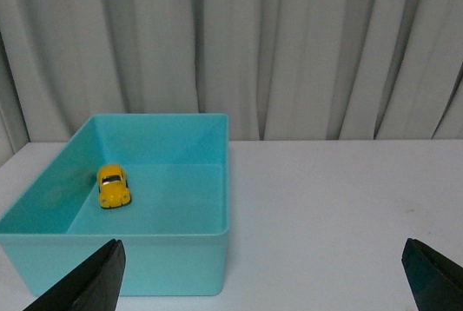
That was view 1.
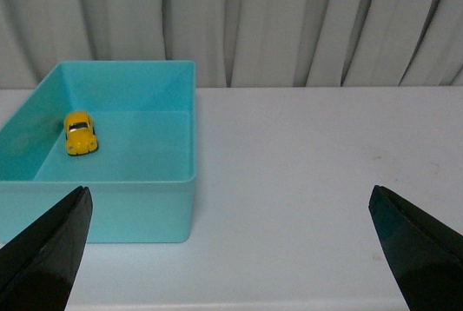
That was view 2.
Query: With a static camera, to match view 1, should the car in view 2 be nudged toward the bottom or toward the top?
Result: Toward the bottom.
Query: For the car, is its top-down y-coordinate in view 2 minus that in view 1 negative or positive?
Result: Negative.
